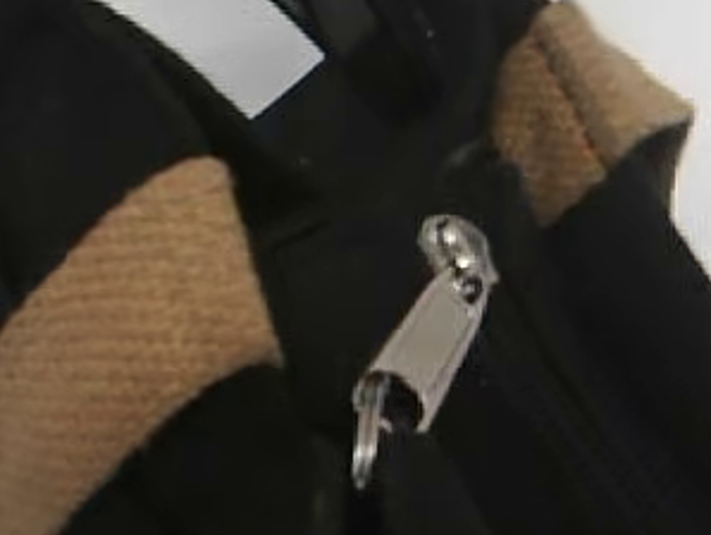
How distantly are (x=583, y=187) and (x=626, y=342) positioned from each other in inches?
1.03

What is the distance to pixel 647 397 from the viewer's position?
0.16 meters

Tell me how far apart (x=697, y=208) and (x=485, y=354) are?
23.5 cm

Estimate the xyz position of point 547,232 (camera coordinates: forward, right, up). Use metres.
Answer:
(0.173, 0.029, 0.005)

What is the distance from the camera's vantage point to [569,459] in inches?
5.86

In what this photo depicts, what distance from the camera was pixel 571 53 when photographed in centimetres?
18.2

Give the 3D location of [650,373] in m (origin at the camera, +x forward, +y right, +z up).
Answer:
(0.158, 0.040, -0.014)

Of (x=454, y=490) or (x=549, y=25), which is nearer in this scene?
(x=454, y=490)

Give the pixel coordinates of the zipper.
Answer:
[423, 354]

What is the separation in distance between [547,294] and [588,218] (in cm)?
1.6

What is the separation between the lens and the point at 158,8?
1.172 feet

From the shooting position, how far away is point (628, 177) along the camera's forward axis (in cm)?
16.9

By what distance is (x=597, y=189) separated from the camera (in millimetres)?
172

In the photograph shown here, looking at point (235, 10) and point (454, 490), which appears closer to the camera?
point (454, 490)

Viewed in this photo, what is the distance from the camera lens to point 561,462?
14.9 cm

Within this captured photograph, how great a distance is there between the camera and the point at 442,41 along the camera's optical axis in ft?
0.65

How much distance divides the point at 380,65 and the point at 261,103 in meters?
0.15
